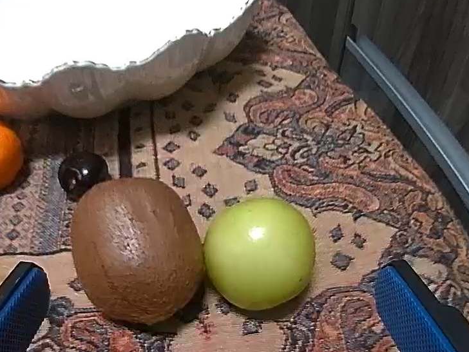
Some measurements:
The physical width of the green apple comes out to 0.046 m.
